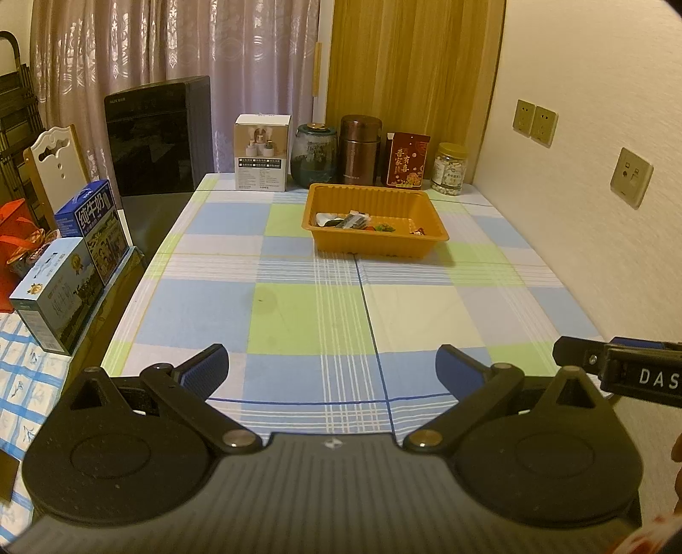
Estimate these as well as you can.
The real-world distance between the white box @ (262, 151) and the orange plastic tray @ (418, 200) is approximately thirty-nine centimetres.
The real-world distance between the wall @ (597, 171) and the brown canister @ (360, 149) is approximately fifty-eight centimetres.
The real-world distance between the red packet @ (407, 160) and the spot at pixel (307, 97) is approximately ninety-four centimetres.
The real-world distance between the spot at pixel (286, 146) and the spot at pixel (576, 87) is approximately seventy-one centimetres.
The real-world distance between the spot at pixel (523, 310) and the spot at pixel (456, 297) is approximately fourteen centimetres.
